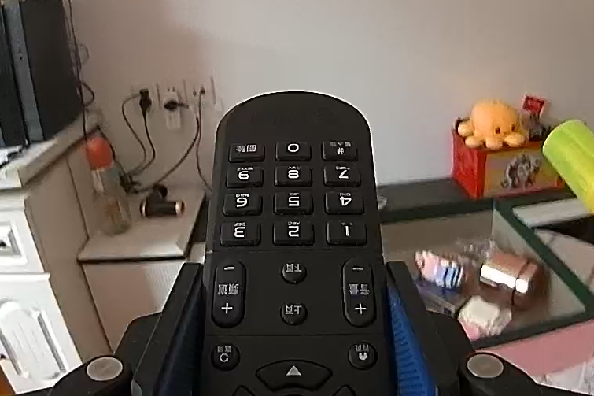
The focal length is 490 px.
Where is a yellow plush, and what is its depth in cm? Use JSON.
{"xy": [490, 127], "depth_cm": 126.3}
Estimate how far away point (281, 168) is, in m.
0.122
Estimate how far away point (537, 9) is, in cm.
135.0
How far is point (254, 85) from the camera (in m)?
1.398
